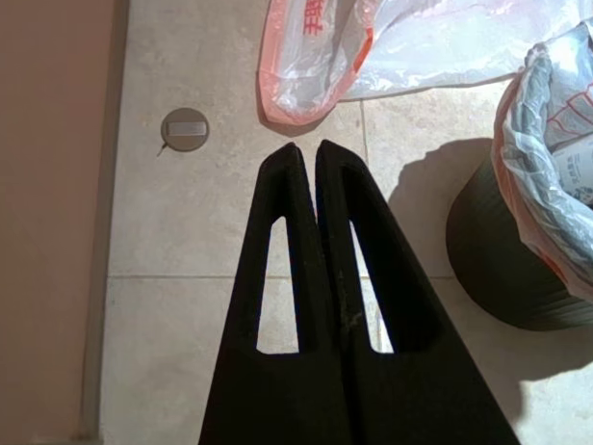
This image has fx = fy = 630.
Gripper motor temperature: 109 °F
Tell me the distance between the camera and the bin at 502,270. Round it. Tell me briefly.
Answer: The bin at 502,270 is at a depth of 0.63 m.
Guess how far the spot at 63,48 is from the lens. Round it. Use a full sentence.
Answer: The range from the camera to the spot at 63,48 is 0.54 m.
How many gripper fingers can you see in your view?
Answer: I can see two gripper fingers.
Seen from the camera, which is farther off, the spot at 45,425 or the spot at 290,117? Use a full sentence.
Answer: Ranking the spot at 45,425 and the spot at 290,117 by depth, the farther comes out as the spot at 290,117.
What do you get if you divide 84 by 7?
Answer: 84 divided by 7 is 12.
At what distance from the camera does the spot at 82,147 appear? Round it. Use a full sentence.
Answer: The camera's distance to the spot at 82,147 comes out to 0.59 m.
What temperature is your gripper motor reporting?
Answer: 109 °F
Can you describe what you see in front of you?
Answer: My black gripper fingers are pointing over a floor of pale beige tiles. A dark bin lined with a plastic bag is on the right, and a mostly clear plastic bag with pinkish edges lies at the top. There is also a small round grey object on the floor to the left.
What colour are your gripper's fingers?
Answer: Black
